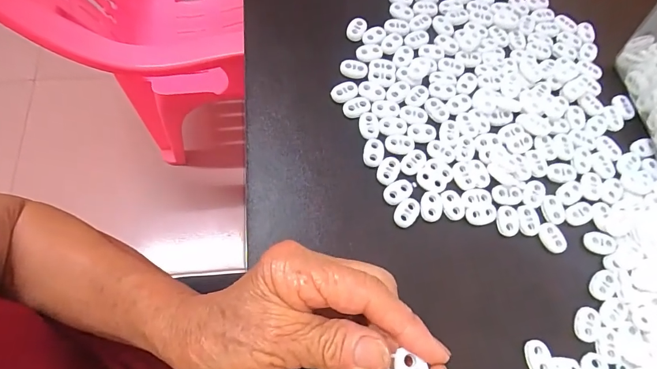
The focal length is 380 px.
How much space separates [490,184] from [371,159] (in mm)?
92

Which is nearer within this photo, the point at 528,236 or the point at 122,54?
the point at 528,236

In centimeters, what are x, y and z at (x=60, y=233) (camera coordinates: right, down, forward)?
(-18.9, 3.5, 26.9)

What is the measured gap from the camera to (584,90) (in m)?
0.319

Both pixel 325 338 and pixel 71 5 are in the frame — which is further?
pixel 71 5

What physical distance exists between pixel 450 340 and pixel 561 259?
103mm

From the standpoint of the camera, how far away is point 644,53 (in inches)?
12.56

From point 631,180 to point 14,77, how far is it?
5.153 ft

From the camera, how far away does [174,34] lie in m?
0.911

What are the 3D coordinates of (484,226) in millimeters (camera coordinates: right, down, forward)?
(113, 30, 275)

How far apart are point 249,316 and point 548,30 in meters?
0.354

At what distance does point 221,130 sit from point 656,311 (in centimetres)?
106.5

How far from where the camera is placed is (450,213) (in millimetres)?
276

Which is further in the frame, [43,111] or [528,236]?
[43,111]

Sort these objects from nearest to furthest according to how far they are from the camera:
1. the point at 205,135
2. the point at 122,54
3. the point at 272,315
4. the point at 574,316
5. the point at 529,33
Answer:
the point at 272,315 → the point at 574,316 → the point at 529,33 → the point at 122,54 → the point at 205,135

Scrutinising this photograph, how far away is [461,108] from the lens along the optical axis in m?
0.307

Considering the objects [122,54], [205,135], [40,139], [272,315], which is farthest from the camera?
[40,139]

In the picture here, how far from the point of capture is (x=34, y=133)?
4.160ft

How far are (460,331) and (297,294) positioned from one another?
0.138 metres

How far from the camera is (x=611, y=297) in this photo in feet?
0.858

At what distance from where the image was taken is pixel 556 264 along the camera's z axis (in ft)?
0.892

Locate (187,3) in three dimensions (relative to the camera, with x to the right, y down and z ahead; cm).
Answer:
(-34.5, -44.2, 93.0)

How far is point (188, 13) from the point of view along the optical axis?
923mm
